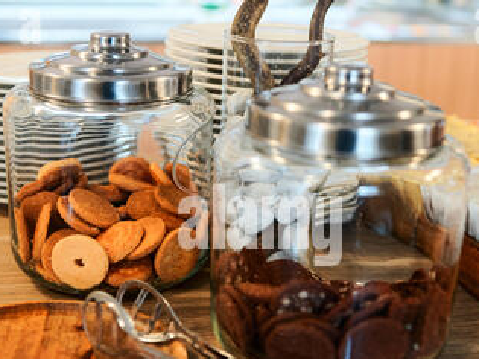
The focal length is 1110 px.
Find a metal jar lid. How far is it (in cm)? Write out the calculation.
Position in the image: (345, 117)
Edge pixels: (247, 111), (443, 123)
Apparent size = sqrt((443 - 247)^2 + (123 - 111)^2) = 196 px
Real size: about 14.0 cm
Depth = focal length * real size / apparent size = 1110 * 14.0 / 196 = 79.3 cm
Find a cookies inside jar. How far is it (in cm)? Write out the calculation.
Position in the image: (108, 225)
Edge pixels: (12, 225), (203, 225)
Apparent size = 203 - 12 = 191 px
Real size: about 16.5 cm
Depth = focal length * real size / apparent size = 1110 * 16.5 / 191 = 95.9 cm
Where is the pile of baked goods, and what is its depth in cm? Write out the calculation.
Position in the image: (330, 317)
Edge pixels: (215, 304), (446, 329)
Apparent size = sqrt((446 - 215)^2 + (329 - 304)^2) = 232 px
Real size: about 17.1 cm
Depth = focal length * real size / apparent size = 1110 * 17.1 / 232 = 81.8 cm
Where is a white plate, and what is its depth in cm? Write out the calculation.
Position in the image: (218, 31)
Edge pixels: (168, 32), (368, 41)
Apparent size = sqrt((368 - 168)^2 + (41 - 32)^2) = 200 px
Real size: about 21.7 cm
Depth = focal length * real size / apparent size = 1110 * 21.7 / 200 = 120.4 cm
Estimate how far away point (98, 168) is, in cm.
101.7
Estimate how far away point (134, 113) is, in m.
0.927
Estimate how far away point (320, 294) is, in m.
0.814
